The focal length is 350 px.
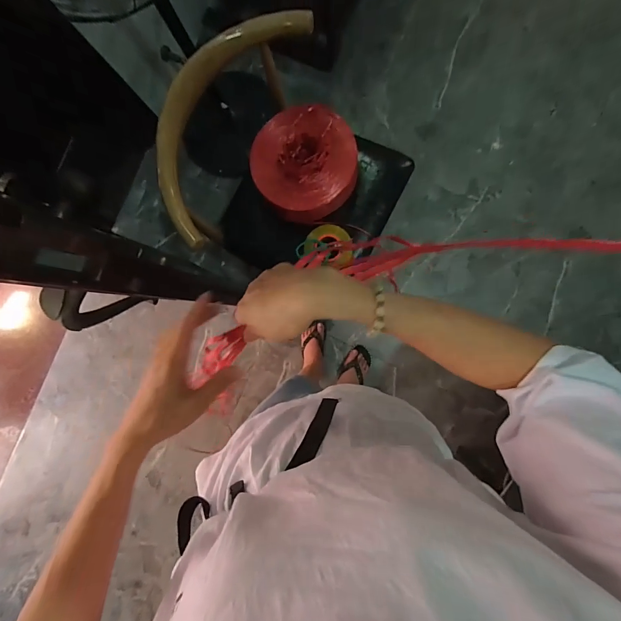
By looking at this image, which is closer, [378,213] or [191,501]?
[191,501]

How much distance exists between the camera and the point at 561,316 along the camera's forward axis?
1.262 m

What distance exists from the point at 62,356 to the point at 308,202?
1.155 metres

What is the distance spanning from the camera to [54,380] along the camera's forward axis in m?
1.354

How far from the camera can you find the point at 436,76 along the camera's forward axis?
1.330 metres

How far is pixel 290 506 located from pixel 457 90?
1.602 m

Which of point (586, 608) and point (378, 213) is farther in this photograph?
point (378, 213)

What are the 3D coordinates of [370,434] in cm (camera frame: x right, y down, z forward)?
(7.6, 15.9, 45.0)

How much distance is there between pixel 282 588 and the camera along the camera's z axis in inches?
7.67

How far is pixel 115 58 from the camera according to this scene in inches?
44.16

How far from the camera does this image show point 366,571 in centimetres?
19.1

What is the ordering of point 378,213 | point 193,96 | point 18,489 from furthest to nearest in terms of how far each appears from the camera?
point 18,489 > point 378,213 > point 193,96

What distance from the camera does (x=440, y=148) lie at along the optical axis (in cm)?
130.6

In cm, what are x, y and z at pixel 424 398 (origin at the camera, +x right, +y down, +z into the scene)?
(42.1, 32.6, 130.0)

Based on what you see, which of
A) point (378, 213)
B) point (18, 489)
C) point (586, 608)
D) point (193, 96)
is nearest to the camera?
point (586, 608)

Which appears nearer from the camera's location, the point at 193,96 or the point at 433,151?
the point at 193,96

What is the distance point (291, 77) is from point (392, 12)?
0.427 metres

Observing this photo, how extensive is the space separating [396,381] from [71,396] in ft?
4.118

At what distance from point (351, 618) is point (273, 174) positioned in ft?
2.720

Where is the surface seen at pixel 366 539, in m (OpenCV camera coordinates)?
(0.033, 0.137, 0.210)

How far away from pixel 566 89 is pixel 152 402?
5.290 feet

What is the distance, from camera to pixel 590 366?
275 millimetres

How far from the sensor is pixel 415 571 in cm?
18.4
